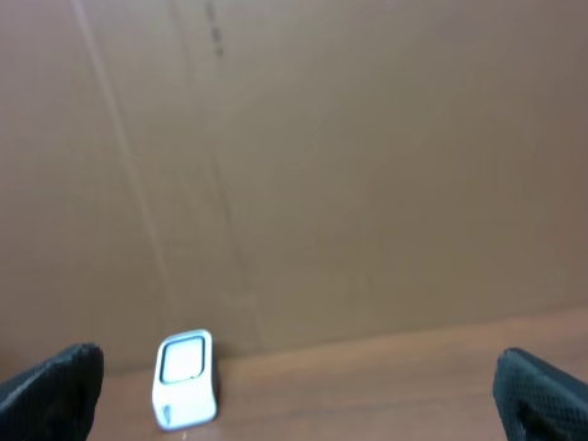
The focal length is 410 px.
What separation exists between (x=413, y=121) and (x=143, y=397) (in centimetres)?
64.5

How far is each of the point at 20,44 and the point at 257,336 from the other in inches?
24.00

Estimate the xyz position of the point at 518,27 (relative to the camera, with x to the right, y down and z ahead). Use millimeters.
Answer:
(312, -268, 557)

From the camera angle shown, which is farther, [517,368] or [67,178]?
[67,178]

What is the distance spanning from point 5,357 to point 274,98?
2.445ft

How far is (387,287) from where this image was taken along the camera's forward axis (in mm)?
698

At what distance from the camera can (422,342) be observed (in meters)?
0.691

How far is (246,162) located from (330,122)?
0.479ft

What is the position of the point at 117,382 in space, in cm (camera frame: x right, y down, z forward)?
(-33.4, 30.6, 78.1)

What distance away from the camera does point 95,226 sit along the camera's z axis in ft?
2.348

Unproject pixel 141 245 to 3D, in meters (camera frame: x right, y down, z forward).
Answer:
(-0.265, 0.043, 0.718)

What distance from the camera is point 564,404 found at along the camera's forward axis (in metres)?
0.069

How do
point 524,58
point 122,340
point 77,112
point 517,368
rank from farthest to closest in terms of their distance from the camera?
point 122,340, point 77,112, point 524,58, point 517,368

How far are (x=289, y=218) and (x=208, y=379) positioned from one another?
0.276 meters

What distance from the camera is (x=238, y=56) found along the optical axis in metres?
0.605

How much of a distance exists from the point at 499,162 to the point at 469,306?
9.72 inches

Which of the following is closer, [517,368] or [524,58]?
[517,368]

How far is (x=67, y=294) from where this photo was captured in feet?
2.512

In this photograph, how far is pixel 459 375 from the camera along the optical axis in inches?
23.63

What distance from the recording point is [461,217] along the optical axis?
649 millimetres

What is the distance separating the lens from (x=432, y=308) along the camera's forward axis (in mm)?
703

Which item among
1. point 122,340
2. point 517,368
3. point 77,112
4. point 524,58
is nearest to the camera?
point 517,368

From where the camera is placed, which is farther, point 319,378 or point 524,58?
point 319,378
